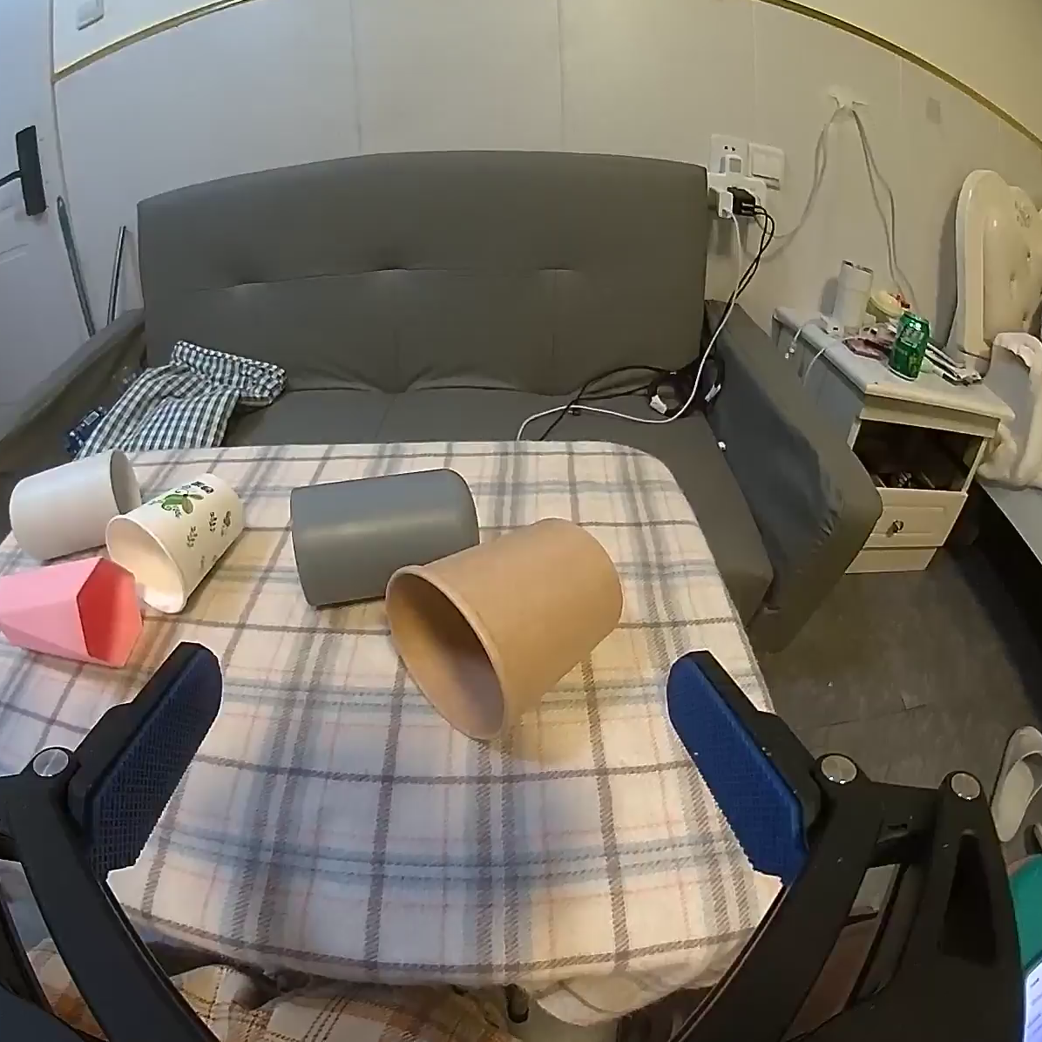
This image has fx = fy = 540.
1. Measure the tan cup at (492, 623) for me, longest side. (in centimetres)
11.4 centimeters
2. Estimate the tan cup at (492, 623)'s real width, not how big it looks in the image. (in centimetres)
7.3 centimeters
3. what is distance of the grey cup at (352, 528) to the camera
(in centimetres)
28.1 centimeters
